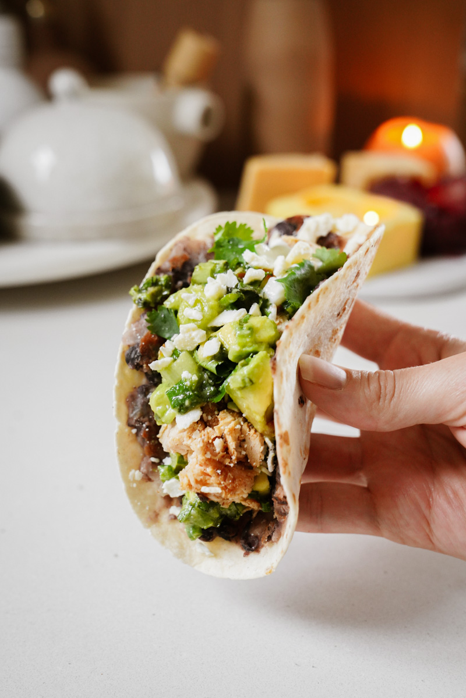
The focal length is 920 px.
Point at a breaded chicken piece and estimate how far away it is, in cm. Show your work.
Location: (217, 453)
Edge pixels: (172, 421), (253, 480)
Span in pixels = √((253 − 172)² + (480 − 421)²) = 100 px
True span ≈ 3.6 cm
Depth = focal length × true span ÷ span in pixels = 920 × 3.6 ÷ 100 = 33.1 cm
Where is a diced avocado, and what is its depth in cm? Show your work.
Location: (253, 390)
Edge pixels: (249, 357), (260, 433)
Span in pixels = √((260 − 249)² + (433 − 357)²) = 77 px
True span ≈ 2.7 cm
Depth = focal length × true span ÷ span in pixels = 920 × 2.7 ÷ 77 = 32.3 cm
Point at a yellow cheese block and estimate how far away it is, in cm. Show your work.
Location: (367, 212)
Edge pixels: (276, 198), (419, 240)
Span in pixels = √((419 − 276)² + (240 − 198)²) = 149 px
True span ≈ 10.6 cm
Depth = focal length × true span ÷ span in pixels = 920 × 10.6 ÷ 149 = 65.4 cm
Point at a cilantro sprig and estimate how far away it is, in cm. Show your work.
Location: (309, 277)
Edge pixels: (283, 303), (337, 250)
Span in pixels = √((337 − 283)² + (303 − 250)²) = 76 px
True span ≈ 2.9 cm
Depth = focal length × true span ÷ span in pixels = 920 × 2.9 ÷ 76 = 35.1 cm
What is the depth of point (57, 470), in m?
0.423
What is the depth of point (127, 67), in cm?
86.2
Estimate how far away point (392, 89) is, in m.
0.845
